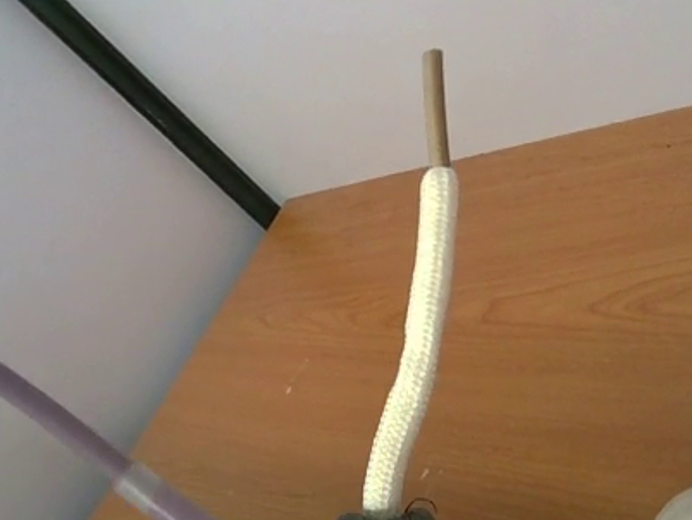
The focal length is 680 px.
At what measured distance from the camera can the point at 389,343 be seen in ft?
1.913

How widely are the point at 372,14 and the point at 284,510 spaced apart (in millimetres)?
432

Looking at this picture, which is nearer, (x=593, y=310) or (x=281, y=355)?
(x=593, y=310)

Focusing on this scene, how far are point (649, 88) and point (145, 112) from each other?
0.581m

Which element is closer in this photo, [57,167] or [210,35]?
[210,35]

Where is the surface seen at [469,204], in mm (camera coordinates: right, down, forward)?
(117, -53, 643)

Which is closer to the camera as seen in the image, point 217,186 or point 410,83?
point 410,83

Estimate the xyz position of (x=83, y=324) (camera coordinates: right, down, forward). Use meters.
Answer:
(-0.302, 0.075, 0.786)

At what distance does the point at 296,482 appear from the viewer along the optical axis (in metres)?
0.542

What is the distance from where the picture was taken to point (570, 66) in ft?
1.841

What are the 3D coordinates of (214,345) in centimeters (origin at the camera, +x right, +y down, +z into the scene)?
(-15.3, 10.0, 79.0)

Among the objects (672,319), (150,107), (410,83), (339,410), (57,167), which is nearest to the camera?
(672,319)

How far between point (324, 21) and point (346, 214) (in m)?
0.222

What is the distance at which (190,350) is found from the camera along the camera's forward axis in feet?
2.852

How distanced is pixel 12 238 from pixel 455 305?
0.493 metres

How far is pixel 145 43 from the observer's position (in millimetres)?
793

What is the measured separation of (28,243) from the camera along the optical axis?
2.482 feet

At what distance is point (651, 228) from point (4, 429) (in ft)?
2.179

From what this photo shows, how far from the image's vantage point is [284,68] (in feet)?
2.366

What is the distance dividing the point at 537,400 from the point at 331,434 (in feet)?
0.616

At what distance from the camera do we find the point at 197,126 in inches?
34.72

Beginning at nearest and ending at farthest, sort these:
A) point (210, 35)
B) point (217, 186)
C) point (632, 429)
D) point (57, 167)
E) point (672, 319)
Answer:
1. point (632, 429)
2. point (672, 319)
3. point (210, 35)
4. point (57, 167)
5. point (217, 186)

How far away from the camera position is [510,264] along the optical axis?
1.801 feet
